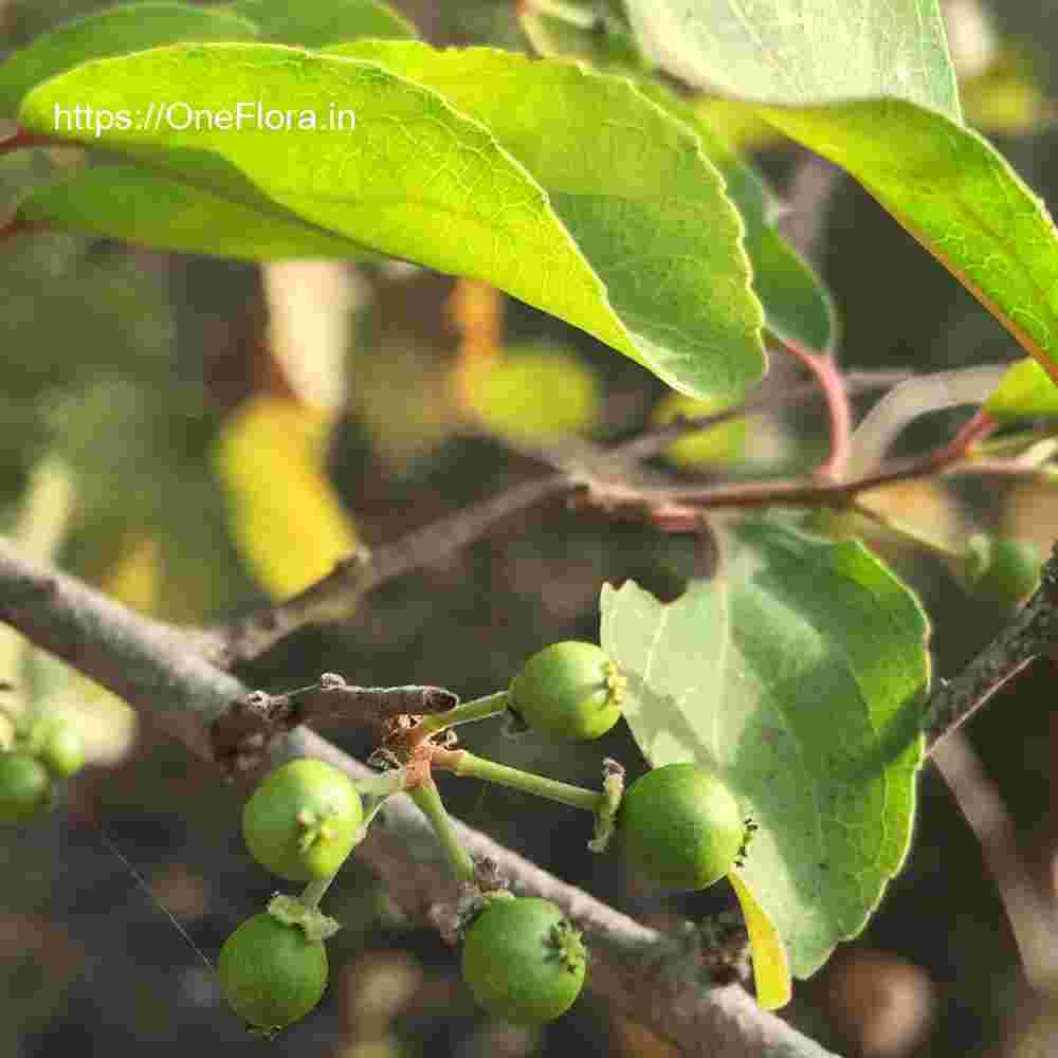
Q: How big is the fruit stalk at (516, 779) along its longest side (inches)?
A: 0.5 inches
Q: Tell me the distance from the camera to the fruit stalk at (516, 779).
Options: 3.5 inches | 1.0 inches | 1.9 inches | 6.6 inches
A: 6.6 inches
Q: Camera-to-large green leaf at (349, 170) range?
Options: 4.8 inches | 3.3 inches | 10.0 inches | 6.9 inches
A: 6.9 inches
